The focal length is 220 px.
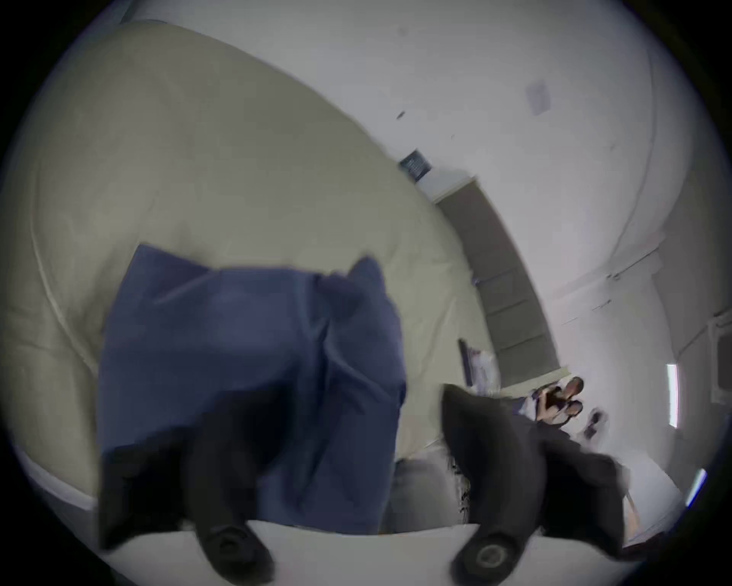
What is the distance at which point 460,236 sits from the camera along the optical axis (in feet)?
3.519

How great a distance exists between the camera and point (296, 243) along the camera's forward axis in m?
0.251

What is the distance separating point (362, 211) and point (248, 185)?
0.802ft

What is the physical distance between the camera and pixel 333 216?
0.333m

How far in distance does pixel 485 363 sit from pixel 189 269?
0.884m

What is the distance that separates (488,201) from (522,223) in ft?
3.090

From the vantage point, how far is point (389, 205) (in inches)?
22.00

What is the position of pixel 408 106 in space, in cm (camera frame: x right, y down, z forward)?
(20.2, -90.5, 77.3)

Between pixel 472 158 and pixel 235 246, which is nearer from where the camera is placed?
pixel 235 246

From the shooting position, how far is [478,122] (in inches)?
32.56

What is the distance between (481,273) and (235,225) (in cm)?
101.5

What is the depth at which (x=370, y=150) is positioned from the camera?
0.703 metres

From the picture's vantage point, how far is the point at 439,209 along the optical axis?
1.215 m

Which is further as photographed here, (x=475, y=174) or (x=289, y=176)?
(x=475, y=174)

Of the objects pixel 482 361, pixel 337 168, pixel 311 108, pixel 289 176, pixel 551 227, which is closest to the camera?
pixel 289 176

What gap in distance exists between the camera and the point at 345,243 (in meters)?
0.334

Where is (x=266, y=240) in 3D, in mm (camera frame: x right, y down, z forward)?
(-110, -59, 218)

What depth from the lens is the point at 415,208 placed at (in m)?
0.770

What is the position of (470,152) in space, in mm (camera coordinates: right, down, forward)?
(617, -839, 1013)

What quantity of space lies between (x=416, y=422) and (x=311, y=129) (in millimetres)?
646

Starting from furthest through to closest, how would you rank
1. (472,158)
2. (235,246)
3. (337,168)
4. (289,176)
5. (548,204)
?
1. (548,204)
2. (472,158)
3. (337,168)
4. (289,176)
5. (235,246)

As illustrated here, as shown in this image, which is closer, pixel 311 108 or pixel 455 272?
pixel 311 108

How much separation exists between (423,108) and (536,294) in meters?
1.023
